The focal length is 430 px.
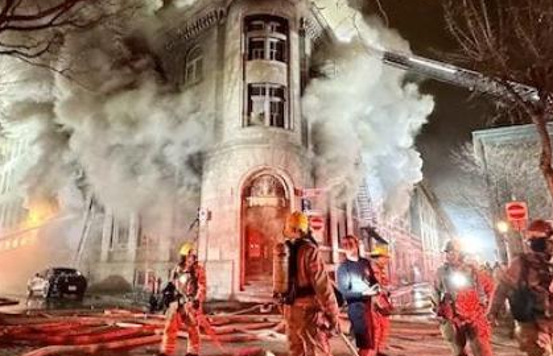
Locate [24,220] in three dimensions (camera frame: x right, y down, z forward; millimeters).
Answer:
(-21643, 3635, 36155)

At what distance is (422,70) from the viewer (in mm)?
32852

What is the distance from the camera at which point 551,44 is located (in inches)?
525

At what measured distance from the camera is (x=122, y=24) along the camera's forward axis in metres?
27.4

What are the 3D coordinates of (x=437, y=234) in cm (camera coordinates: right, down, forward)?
(1613, 550, 4584)

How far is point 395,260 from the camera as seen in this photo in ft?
101

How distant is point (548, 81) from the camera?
13.7m

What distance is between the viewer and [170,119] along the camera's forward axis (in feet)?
80.4

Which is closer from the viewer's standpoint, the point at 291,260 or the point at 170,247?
the point at 291,260

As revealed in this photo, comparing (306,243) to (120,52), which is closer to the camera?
(306,243)

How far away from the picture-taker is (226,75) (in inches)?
933

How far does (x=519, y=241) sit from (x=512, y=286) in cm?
2318

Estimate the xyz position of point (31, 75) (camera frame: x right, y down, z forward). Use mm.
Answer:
(-17477, -7284, 29257)

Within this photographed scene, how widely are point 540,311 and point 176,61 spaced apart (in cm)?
2669

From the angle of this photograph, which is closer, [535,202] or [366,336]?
[366,336]

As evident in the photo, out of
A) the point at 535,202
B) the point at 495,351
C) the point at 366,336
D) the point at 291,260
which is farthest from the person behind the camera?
the point at 535,202

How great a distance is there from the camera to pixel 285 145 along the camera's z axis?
2245 cm

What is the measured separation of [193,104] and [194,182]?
186 inches

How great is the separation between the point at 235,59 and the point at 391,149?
42.9ft

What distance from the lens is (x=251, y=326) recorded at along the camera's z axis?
12.3 meters

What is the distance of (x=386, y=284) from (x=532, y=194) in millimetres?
21959

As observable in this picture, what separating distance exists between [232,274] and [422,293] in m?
14.5

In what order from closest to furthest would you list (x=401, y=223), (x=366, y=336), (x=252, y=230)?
(x=366, y=336)
(x=252, y=230)
(x=401, y=223)
